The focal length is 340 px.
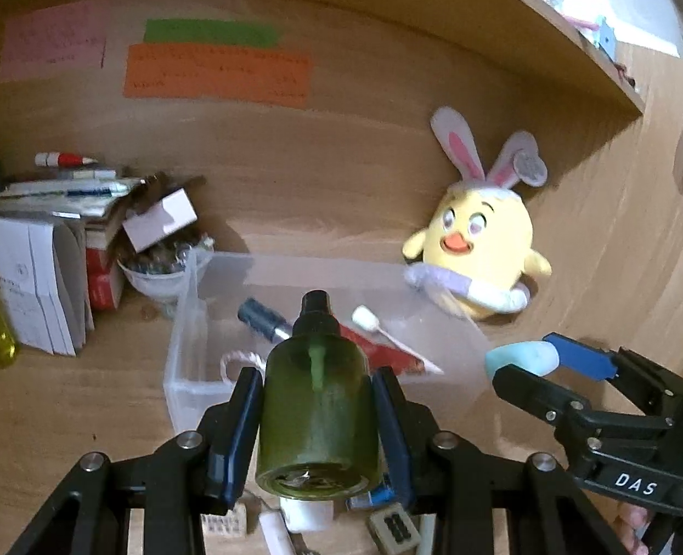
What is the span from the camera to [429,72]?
36.8 centimetres

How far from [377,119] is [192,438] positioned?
1.320 feet

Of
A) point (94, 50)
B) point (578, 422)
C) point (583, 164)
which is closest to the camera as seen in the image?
point (578, 422)

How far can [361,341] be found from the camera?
13.26 inches

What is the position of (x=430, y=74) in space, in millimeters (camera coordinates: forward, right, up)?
(369, 119, 263)

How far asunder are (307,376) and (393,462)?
3.8 cm

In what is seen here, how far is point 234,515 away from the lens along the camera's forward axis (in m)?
0.16

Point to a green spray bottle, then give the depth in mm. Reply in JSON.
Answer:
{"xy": [319, 420], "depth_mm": 90}

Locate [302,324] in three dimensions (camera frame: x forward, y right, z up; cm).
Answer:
(13.0, -1.5, -1.8)

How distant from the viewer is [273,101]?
0.33 m

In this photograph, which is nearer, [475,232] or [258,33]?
[258,33]

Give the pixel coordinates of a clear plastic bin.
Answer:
(187, 353)

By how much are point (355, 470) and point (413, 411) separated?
0.02 m

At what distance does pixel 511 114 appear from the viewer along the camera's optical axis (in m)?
0.43

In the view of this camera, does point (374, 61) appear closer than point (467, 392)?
No

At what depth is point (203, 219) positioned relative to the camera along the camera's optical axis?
37.7 centimetres

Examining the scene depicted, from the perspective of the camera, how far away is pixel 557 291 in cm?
38.8

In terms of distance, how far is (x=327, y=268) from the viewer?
1.109 feet

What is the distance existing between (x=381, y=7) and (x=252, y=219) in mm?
293
